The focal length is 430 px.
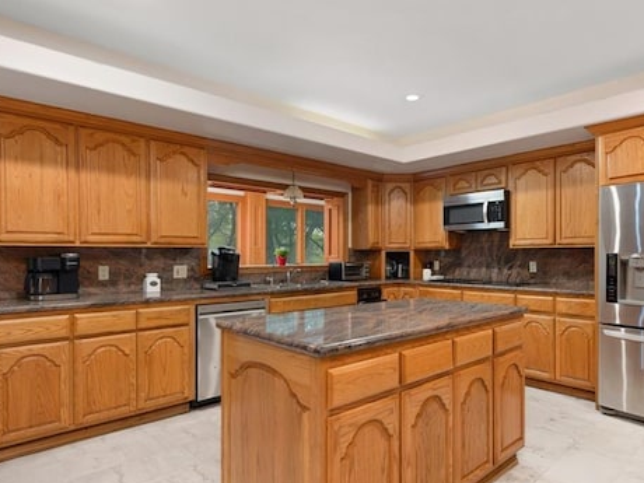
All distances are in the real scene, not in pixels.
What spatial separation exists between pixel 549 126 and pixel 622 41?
2.83ft

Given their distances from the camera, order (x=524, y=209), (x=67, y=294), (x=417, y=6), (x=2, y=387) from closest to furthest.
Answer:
(x=417, y=6)
(x=2, y=387)
(x=67, y=294)
(x=524, y=209)

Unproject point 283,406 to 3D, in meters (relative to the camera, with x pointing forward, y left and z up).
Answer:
(1.68, 0.14, -0.64)

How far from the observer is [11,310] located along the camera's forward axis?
113 inches

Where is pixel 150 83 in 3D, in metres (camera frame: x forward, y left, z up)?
(3.07, 1.12, 1.05)

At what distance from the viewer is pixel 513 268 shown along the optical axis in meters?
4.66

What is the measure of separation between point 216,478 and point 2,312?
163cm

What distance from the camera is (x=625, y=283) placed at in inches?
119

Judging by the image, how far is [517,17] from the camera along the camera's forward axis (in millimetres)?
2454

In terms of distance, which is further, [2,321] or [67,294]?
[67,294]

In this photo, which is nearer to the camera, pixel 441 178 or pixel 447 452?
pixel 447 452

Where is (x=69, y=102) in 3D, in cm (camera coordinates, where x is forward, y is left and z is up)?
(313, 166, 92)

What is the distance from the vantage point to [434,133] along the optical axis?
15.6ft

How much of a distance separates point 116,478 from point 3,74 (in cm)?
236

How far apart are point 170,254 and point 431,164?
288 cm

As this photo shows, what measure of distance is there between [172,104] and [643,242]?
11.4ft

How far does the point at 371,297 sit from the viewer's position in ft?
15.8

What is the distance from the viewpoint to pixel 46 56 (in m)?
2.72

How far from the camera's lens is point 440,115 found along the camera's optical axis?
4258 mm

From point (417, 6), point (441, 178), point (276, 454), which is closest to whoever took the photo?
point (276, 454)

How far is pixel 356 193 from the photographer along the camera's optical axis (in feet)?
18.2

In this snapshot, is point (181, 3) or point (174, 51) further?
point (174, 51)

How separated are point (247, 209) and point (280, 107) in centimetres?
144
